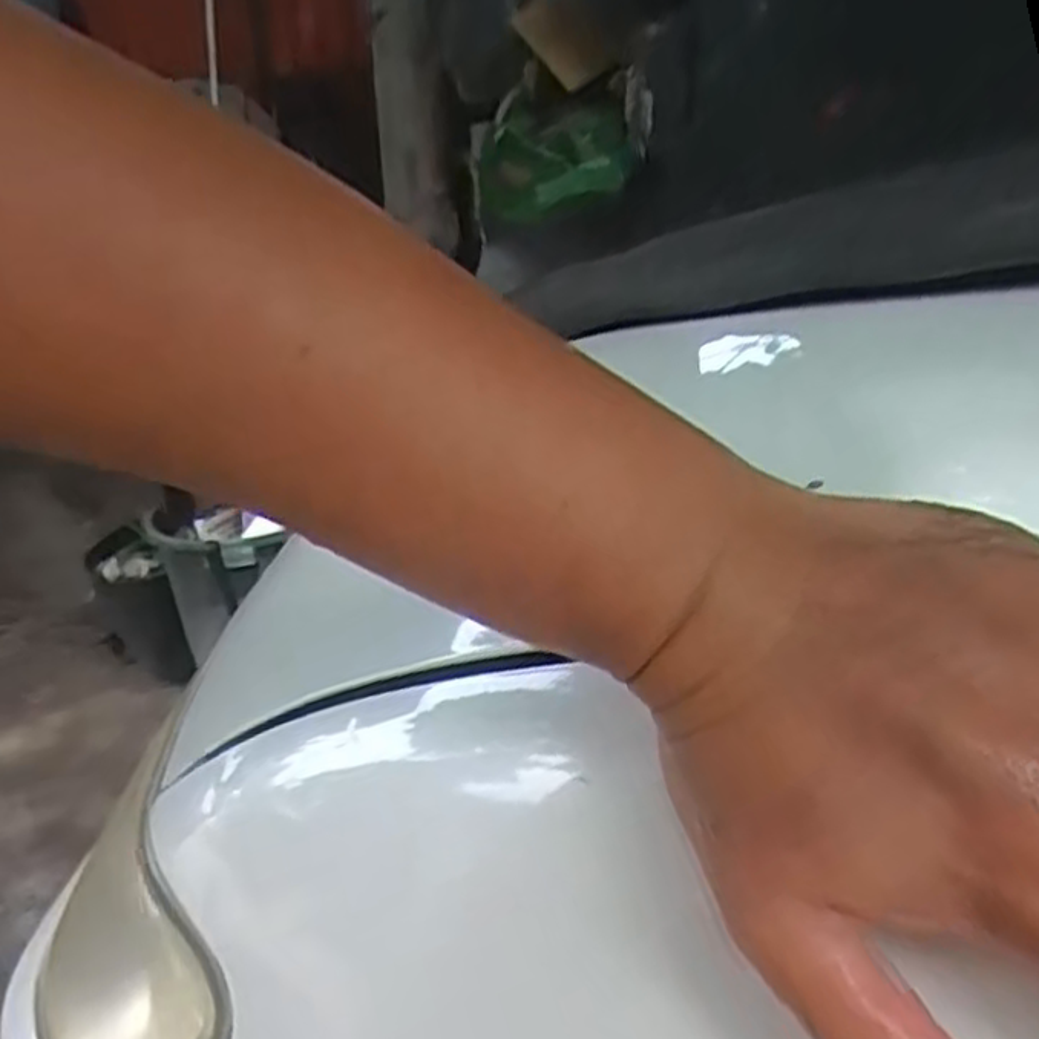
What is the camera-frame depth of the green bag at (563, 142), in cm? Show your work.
Opposite edges: (480, 141), (649, 141)
True size across the line of sight ≈ 30.3 cm
Apparent size = 649 − 480 = 169 px
Focal length ≈ 1010 px
Distance from the camera = focal length × true size / apparent size = 1010 × 30.3 / 169 = 181.1 cm
